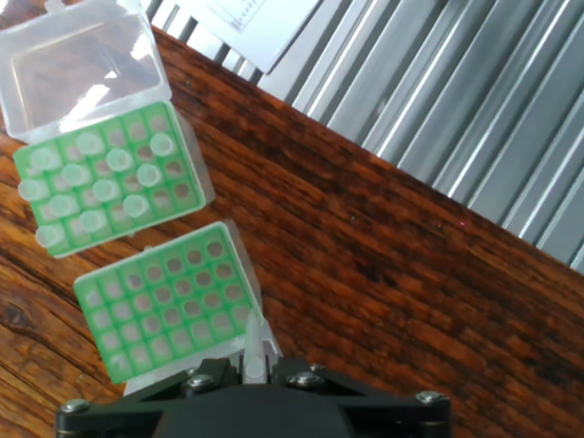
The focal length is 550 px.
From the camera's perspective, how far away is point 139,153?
397 mm

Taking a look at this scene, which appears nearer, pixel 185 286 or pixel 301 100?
pixel 185 286

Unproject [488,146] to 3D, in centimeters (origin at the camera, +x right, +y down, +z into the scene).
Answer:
(19.1, -7.1, 54.8)

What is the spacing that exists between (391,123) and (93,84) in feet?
0.936

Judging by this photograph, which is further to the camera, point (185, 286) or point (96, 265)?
point (96, 265)

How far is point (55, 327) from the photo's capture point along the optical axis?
542mm

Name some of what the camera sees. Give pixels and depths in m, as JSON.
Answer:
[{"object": "empty green rack", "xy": [169, 303], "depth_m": 0.407}]

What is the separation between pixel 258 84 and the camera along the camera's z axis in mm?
536

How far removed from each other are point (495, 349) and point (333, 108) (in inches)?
11.26

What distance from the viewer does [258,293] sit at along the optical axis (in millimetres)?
495

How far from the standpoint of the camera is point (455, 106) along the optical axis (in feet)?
1.787

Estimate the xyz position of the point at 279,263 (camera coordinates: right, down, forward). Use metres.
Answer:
(-0.013, 0.044, 0.546)

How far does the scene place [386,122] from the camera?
0.543 metres

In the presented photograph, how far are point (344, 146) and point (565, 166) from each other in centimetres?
21.5

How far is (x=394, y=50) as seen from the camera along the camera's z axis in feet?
1.768

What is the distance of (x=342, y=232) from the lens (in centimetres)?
54.6

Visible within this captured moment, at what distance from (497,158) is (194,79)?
30.6 centimetres

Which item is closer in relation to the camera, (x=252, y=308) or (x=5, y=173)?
(x=252, y=308)
